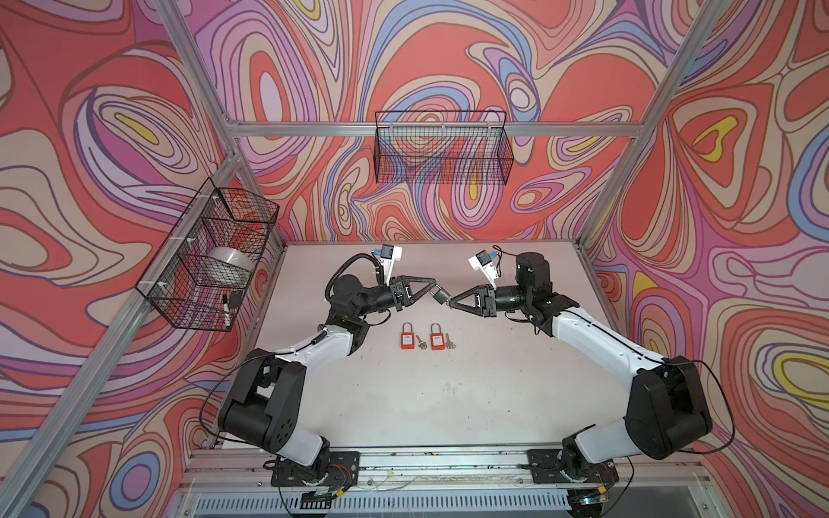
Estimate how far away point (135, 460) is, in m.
0.612
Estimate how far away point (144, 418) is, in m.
0.638
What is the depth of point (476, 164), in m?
1.050
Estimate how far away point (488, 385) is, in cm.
88.0
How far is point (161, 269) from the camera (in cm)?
65.3
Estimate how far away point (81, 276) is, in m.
0.527
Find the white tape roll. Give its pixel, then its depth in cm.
(233, 258), 74.8 cm
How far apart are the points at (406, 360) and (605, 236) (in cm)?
84.5
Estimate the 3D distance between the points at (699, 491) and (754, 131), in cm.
79.0
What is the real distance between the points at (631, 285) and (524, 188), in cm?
46.5
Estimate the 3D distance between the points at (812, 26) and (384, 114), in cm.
86.3
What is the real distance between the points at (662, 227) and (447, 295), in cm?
64.6
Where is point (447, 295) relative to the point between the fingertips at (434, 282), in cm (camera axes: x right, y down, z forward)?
3.1, 3.1, 0.6
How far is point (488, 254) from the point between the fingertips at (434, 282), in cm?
13.9
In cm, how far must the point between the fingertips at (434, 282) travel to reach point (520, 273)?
19.0
